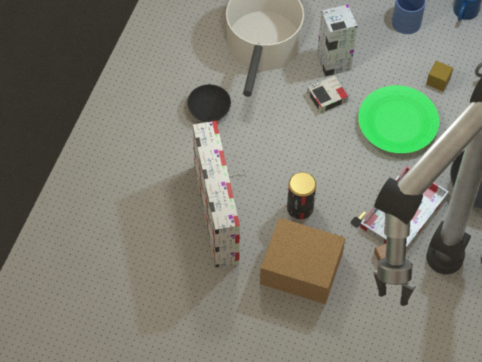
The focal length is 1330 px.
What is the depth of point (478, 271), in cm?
315.7
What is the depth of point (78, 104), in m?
4.166
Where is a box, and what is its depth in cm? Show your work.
Location: (216, 194)
Edges: (201, 122), (231, 264)
Size in pixels = √((231 − 201)² + (264 − 122)²) = 145 px
Actual size ≈ 34.3 cm
Depth = focal length × actual size ÷ size in pixels = 1330 × 34.3 ÷ 145 = 314.6 cm
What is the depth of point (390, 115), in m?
3.376
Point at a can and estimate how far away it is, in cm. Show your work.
Location: (301, 195)
Edges: (287, 194), (314, 196)
Size in pixels = √((314 − 287)² + (196 − 194)²) = 27 px
Actual size ≈ 6.5 cm
Depth = focal length × actual size ÷ size in pixels = 1330 × 6.5 ÷ 27 = 320.2 cm
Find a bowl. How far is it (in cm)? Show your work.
Location: (208, 102)
Edges: (187, 103), (230, 103)
Size in pixels = 230 − 187 = 43 px
Actual size ≈ 11.1 cm
Depth = focal length × actual size ÷ size in pixels = 1330 × 11.1 ÷ 43 = 343.3 cm
